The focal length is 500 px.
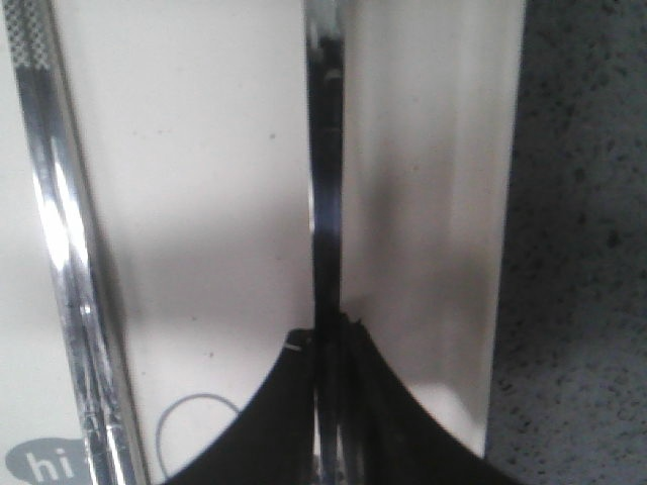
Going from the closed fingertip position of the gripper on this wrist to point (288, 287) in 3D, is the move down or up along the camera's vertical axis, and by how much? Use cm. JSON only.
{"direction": "up", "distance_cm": 1.8}

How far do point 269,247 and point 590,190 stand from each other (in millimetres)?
80

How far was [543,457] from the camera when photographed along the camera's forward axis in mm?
146

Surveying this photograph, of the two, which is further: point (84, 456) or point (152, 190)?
point (84, 456)

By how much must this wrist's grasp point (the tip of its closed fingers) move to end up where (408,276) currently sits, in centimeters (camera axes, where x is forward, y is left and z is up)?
(0.9, -1.9, 2.0)

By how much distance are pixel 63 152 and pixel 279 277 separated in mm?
57

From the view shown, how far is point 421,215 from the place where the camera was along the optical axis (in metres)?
0.121

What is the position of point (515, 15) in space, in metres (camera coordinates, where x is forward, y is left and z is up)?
(0.109, -0.042, 0.047)

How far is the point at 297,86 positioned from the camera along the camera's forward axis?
0.367 ft

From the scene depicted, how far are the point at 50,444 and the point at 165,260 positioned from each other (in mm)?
64

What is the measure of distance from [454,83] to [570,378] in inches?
3.44

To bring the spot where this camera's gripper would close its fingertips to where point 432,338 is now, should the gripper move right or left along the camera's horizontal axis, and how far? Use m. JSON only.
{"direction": "right", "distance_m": 0.026}

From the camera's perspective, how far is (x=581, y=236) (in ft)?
0.415

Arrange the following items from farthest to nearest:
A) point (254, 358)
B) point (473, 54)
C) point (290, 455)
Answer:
point (254, 358)
point (473, 54)
point (290, 455)

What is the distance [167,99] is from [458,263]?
0.261 feet

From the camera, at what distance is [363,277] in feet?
0.413

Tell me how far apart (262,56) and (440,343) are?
0.276 feet

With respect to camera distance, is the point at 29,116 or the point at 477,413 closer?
the point at 29,116

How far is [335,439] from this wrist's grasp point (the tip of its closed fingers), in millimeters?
17

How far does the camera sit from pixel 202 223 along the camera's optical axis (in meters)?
0.120

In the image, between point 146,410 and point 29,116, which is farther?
point 146,410

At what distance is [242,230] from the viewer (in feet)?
0.398

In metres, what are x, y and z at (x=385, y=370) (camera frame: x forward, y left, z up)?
(0.092, -0.012, -0.026)

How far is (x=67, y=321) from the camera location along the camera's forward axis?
0.414 feet

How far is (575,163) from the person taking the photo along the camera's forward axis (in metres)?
0.121

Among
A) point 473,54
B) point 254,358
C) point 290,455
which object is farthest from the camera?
point 254,358

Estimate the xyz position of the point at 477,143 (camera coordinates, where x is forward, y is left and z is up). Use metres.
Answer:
(0.114, -0.036, 0.020)
